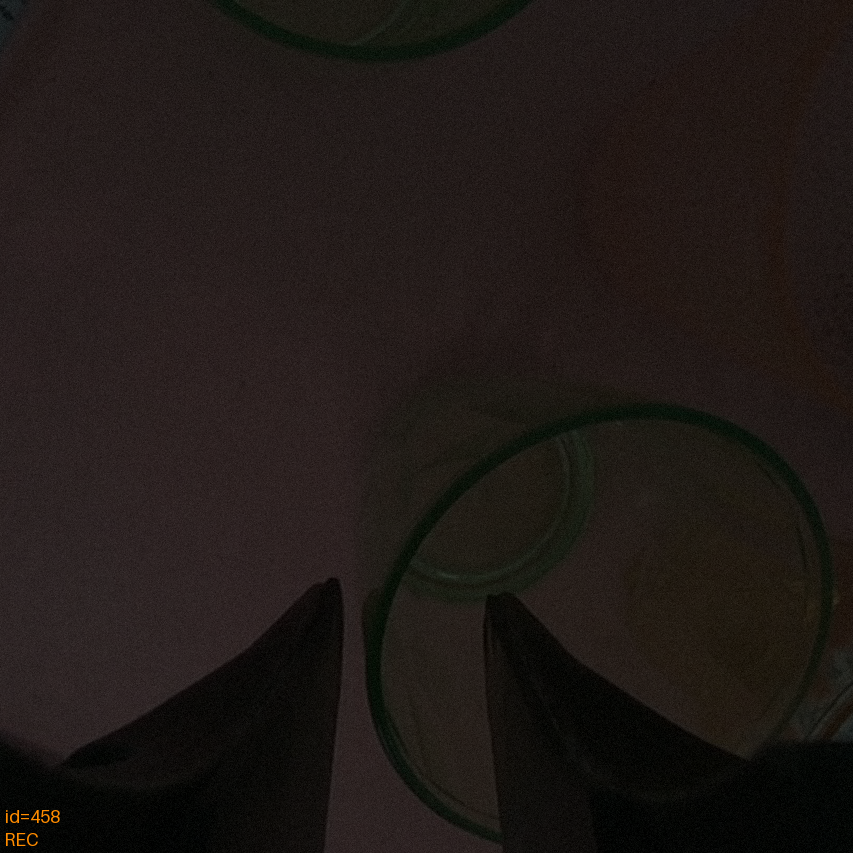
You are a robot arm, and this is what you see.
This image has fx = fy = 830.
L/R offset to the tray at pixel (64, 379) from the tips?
Left by 0.083 m.
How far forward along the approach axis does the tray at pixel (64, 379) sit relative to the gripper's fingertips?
Approximately 0.064 m.
